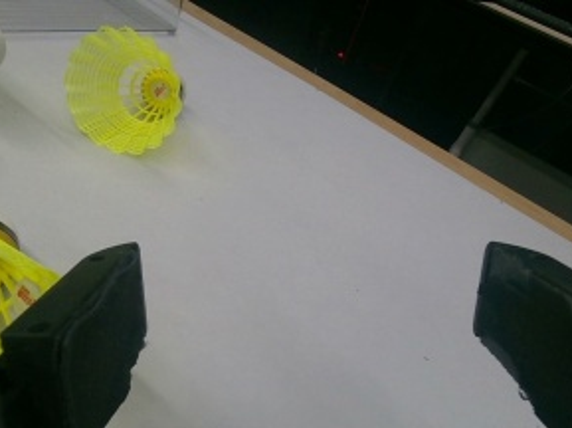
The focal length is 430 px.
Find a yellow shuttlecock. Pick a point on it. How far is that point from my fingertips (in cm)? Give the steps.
Where the fingertips would meet: pixel (306, 262), depth ≈ 11.2 cm
Yellow shuttlecock: pixel (123, 84), depth ≈ 26.5 cm
Forward = object depth − fingertip depth = 26.5 − 11.2 = 15.3 cm
Right of the fingertips ≈ -10.1 cm
Down from the fingertips ≈ -10.1 cm
Distance = √(forward² + right² + down²) = √(15.3² + (-10.1)² + (-10.1)²) = 20.9 cm
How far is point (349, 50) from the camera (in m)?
1.89
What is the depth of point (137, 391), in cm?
14.5
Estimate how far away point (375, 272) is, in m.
0.24
